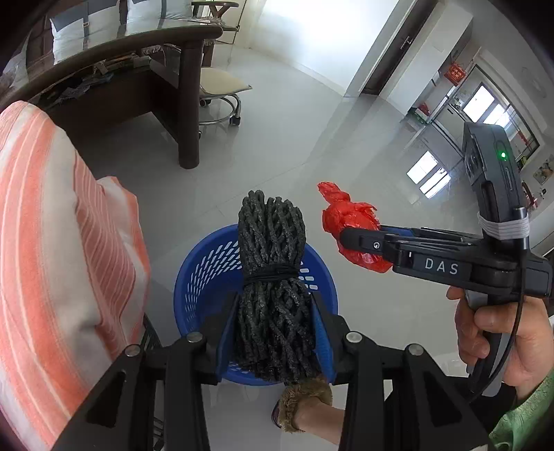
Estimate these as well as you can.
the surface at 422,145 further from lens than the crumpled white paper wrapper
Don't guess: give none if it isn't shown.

none

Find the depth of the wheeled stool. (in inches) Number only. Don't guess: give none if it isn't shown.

23.8

